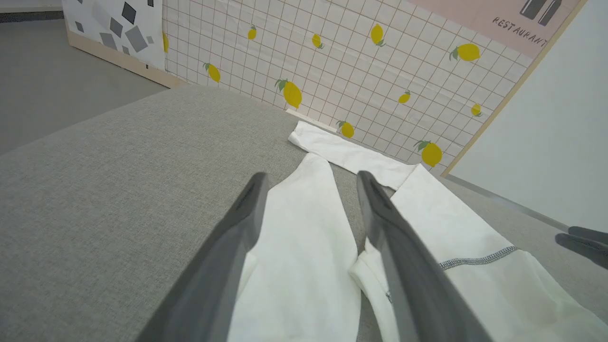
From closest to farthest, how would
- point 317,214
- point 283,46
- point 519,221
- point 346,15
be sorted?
point 317,214, point 519,221, point 346,15, point 283,46

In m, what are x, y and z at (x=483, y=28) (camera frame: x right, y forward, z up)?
(0.535, 0.663, 0.396)

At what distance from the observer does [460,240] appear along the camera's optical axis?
0.27 meters

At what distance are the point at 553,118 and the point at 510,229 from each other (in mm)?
917

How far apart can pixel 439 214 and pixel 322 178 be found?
16.9 cm

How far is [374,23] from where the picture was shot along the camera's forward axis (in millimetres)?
728

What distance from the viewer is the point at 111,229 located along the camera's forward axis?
0.17 meters

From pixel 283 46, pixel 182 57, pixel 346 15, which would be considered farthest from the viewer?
pixel 182 57

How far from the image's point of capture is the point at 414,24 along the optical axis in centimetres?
70.2

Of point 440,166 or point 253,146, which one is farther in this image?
point 440,166

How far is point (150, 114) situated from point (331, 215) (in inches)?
10.87

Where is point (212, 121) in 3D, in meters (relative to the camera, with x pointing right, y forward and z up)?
(-0.130, 0.333, 0.059)

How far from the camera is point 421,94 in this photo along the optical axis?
2.616 ft

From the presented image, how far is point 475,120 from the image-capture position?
79.2cm

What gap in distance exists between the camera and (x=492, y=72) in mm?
710

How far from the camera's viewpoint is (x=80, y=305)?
13.3 centimetres

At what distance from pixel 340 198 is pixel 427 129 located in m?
0.73

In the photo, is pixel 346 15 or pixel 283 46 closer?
pixel 346 15

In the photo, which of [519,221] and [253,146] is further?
[519,221]

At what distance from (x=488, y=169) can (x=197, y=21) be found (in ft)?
4.55

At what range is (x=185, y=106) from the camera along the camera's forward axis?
353 millimetres

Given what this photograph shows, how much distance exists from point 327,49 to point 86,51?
3.864 ft

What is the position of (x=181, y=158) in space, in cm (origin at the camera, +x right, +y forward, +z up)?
(-13.4, 25.4, 0.4)
